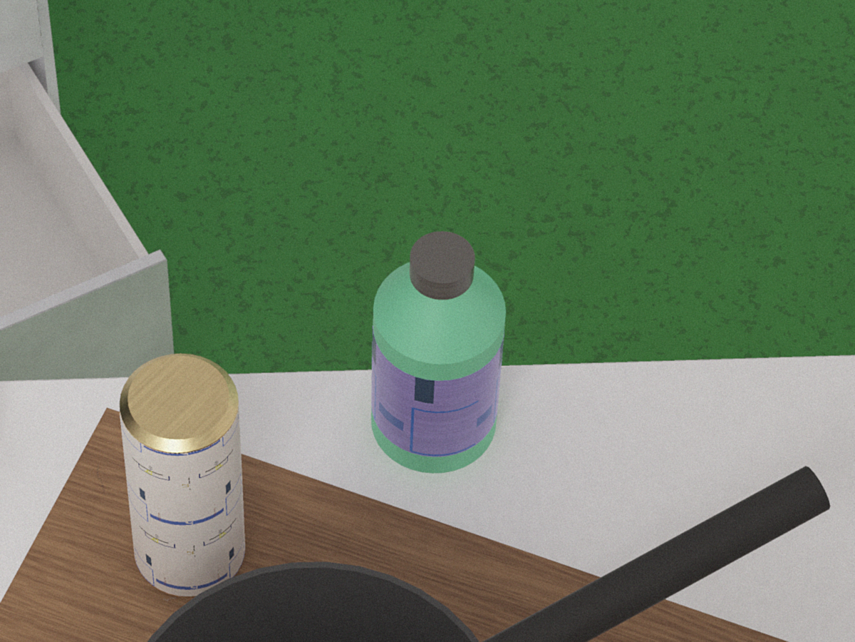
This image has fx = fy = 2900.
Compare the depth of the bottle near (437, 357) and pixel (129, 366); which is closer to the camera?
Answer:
bottle near (437, 357)
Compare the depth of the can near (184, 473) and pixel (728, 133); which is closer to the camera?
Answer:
can near (184, 473)
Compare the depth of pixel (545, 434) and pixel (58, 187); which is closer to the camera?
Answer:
pixel (545, 434)
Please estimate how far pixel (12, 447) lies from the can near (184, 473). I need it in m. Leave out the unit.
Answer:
0.17
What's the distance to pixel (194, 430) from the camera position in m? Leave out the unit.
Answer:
1.28
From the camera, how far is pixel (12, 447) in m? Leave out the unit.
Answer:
1.43
